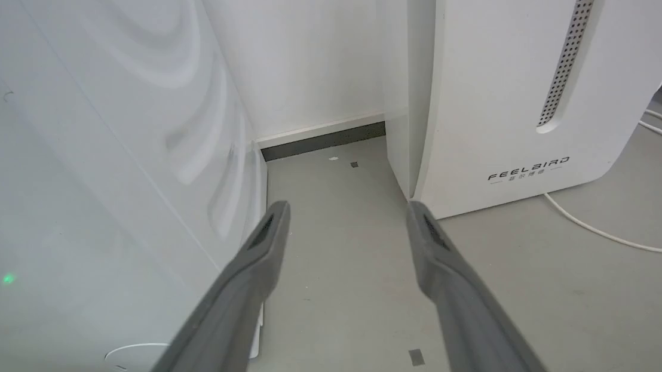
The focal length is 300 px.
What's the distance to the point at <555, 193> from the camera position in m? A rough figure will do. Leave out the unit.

0.54

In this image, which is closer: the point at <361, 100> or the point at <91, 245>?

point at <91, 245>

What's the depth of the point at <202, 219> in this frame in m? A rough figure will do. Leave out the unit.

0.34

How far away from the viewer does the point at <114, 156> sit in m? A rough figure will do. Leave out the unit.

0.22

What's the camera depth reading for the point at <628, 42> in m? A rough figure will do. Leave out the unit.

0.34

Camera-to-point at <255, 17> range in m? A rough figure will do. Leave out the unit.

0.60

